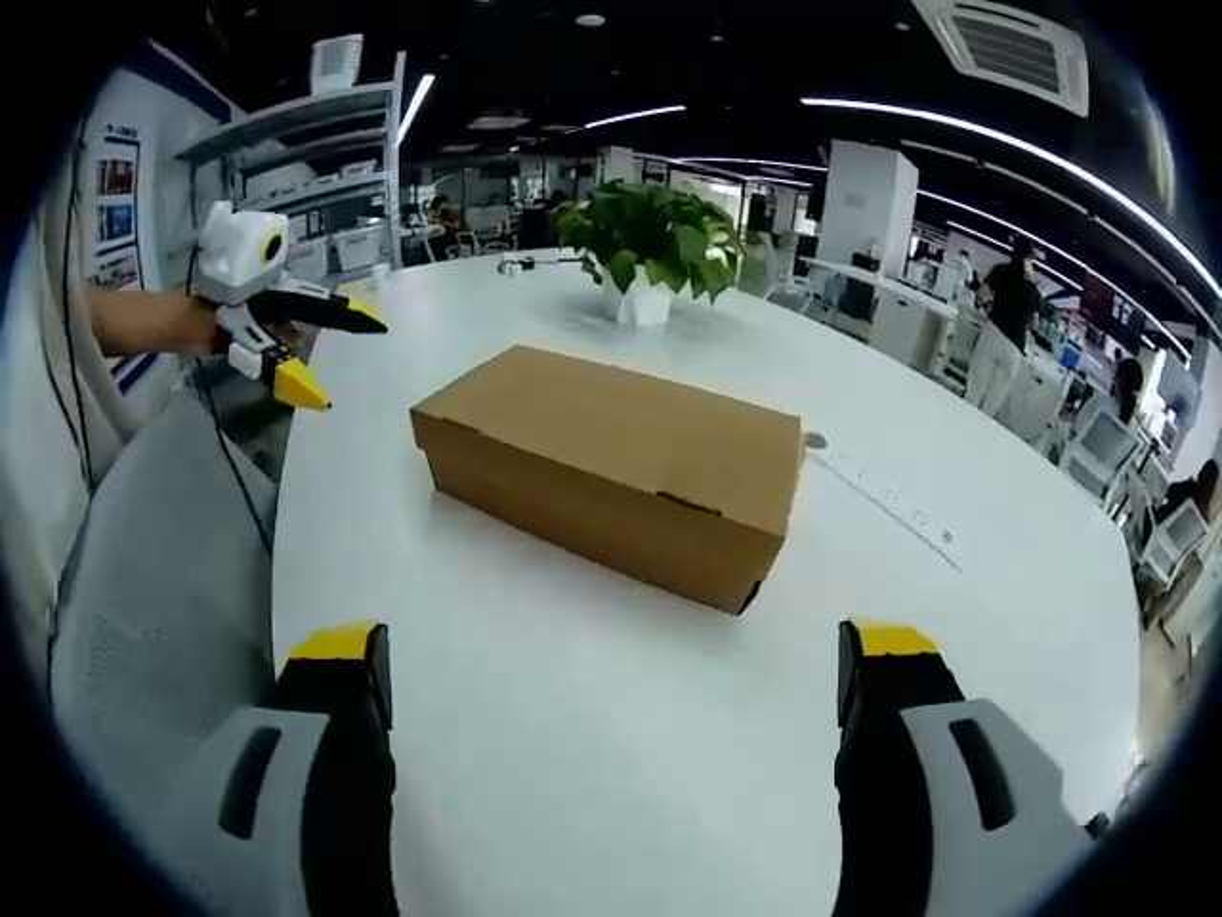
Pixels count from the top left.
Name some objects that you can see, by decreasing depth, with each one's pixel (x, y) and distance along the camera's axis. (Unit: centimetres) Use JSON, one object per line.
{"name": "gray chair", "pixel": [468, 245], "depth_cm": 488.7}
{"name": "white cabinet", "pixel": [904, 327], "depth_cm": 228.3}
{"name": "metal shelf", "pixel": [348, 188], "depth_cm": 154.4}
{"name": "green potted plant", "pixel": [646, 245], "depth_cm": 63.6}
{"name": "brown cardboard box", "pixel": [688, 491], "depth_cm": 23.7}

